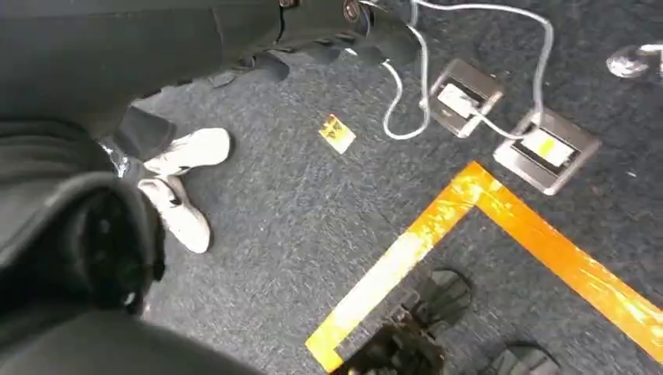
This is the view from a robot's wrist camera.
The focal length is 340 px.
I'd like the distance from the camera to pixel 502,313. Answer in mm. 452
Find the distance between pixel 492,312 and the camera. Answer in mm. 457
please estimate depth for pixel 588,205
Answer in mm. 430
Depth comparison between pixel 420,194 and pixel 529,227: which is farther? pixel 420,194
please estimate depth for pixel 621,36
Answer in mm. 445
What is the depth value of pixel 539,64, in mm? 482
